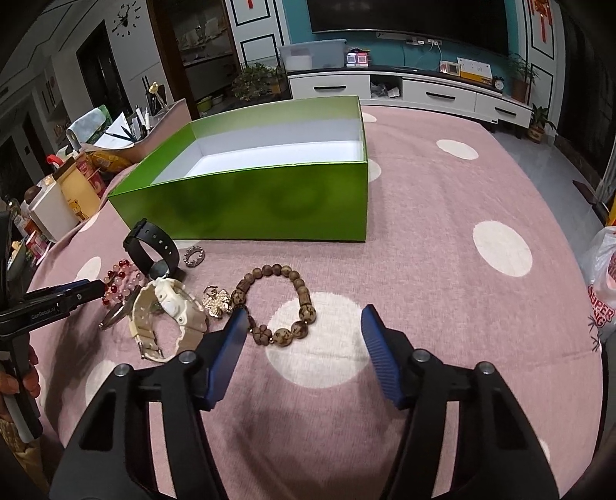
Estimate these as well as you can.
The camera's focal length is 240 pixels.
Need depth of the open green box @ (262, 204) from the camera. Measure in centimeters. Leave out the unit.
Answer: 17.8
Tell me the distance from the viewpoint to the gold clover charm @ (218, 302). Measure in centimeters. Leave out the unit.
Answer: 16.2
How far does the camera sit from the black watch @ (152, 244) (centimeters)? Leave out the unit.
Answer: 15.6
From the camera, how far is the surface at (315, 126) (centimeters)? Leave out the unit.
Answer: 31.1
Which of the surface at (375, 136) or the surface at (168, 69) is the shorter distance from the camera?
Answer: surface at (375, 136)
camera to the surface at (170, 161) distance pls
Measure in centimeters. Leave out the unit.
Answer: 29.7
